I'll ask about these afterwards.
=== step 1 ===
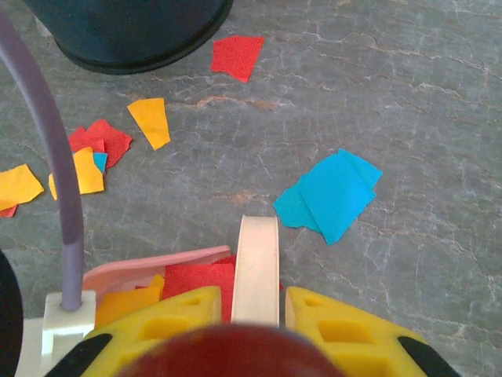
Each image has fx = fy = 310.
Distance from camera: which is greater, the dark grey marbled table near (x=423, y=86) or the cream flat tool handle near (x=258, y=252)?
The dark grey marbled table.
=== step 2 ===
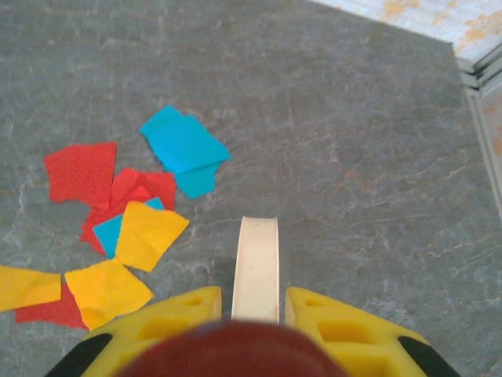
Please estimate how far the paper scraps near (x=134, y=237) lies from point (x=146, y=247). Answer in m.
~0.014 metres.
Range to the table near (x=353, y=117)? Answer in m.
~0.363 metres.
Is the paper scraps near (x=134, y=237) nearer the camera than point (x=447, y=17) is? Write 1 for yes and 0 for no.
1
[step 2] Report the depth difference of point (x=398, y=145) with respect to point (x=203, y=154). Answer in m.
~0.074 metres.
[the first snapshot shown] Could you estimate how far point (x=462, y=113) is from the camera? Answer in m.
~0.283 metres.
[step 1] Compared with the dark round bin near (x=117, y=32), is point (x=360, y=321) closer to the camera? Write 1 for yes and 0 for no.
1
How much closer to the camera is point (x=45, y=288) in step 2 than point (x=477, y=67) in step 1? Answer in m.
0.075 metres.
